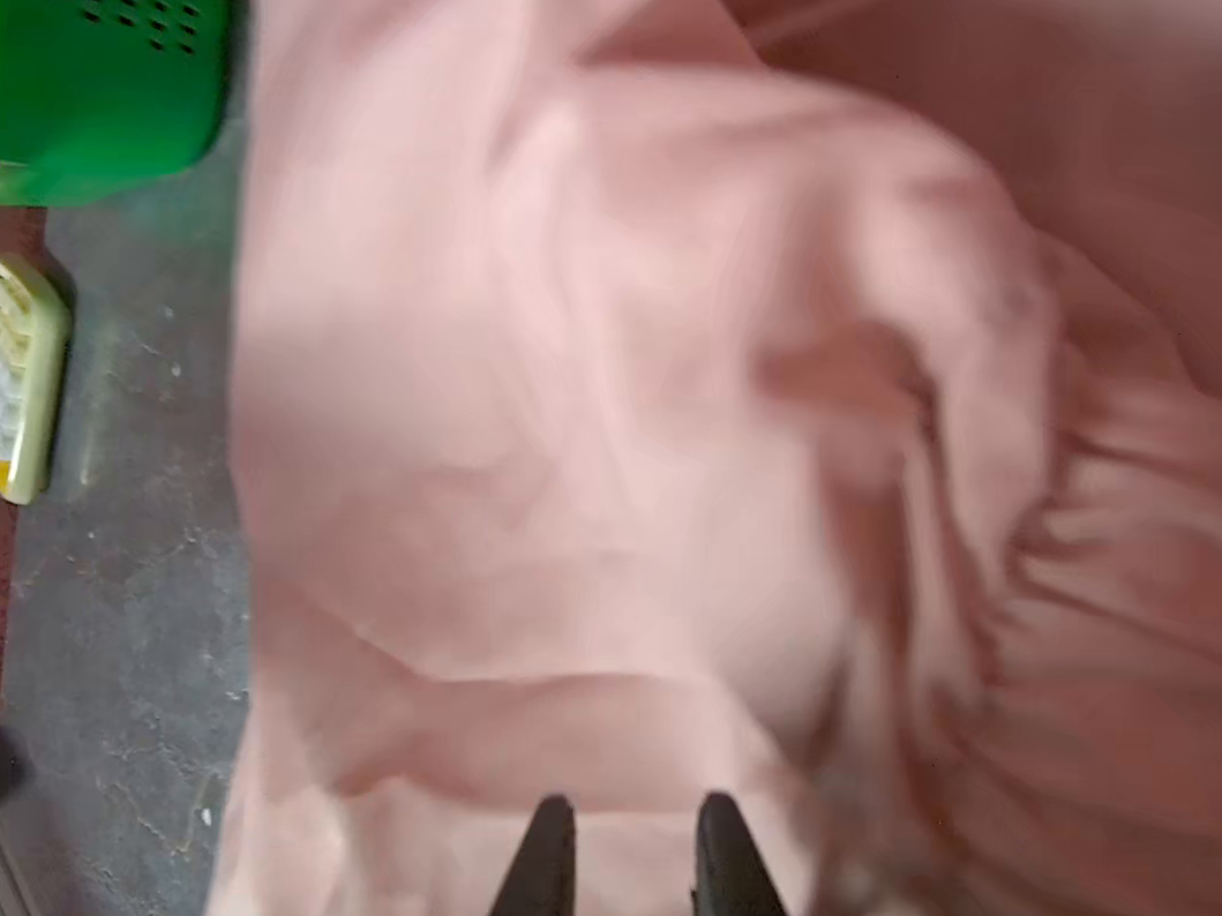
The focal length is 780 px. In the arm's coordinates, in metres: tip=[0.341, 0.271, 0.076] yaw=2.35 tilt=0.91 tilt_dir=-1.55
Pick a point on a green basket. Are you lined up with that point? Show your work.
Green basket: pixel (77, 84)
Where the gripper would land if lowered vertically: (855, 727)
Offset right in the picture ≈ -0.266 m
Offset up in the picture ≈ 0.182 m
Picture right, in the arm's axes = (cos(yaw), sin(yaw)) = (cos(2.35), sin(2.35)) = (-0.703, 0.711)
Picture up, in the arm's axes = (-sin(yaw), cos(yaw)) = (-0.711, -0.703)
Move = offset right · picture right + offset up · picture up = -0.266 · (-0.703, 0.711) + 0.182 · (-0.711, -0.703) = (0.058, -0.317) m
Goal = tip + move = (0.341, 0.271) + (0.058, -0.317) = (0.399, -0.046) m
Length of the move = √(0.058² + (-0.317)²) = 0.322 m
Lined up (within 0.02 m)? 0.322 ≥ 0.02, so no
